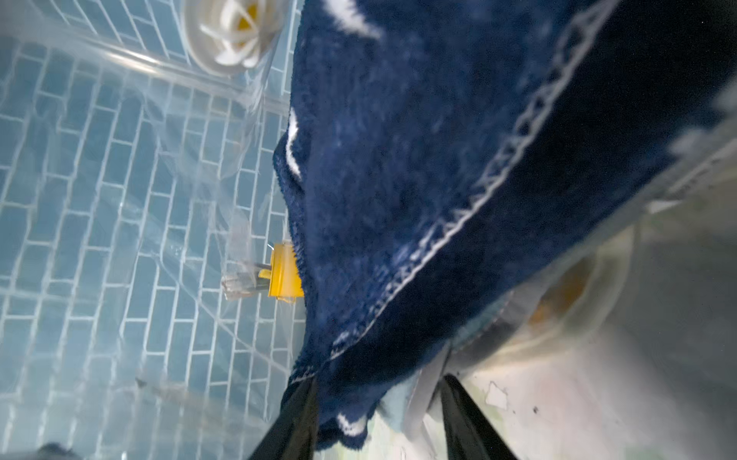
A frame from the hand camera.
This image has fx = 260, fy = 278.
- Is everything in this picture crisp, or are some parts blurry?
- Some parts are blurry, including the round white item near the top.
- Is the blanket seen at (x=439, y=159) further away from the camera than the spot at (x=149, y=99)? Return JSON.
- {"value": false}
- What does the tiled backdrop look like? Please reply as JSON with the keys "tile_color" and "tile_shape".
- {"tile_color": "light blue", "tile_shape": "rectangular"}
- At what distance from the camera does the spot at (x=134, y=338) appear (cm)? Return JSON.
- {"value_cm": 51.7}
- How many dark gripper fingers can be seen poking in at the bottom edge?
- Two dark gripper fingers are visible at the bottom edge.
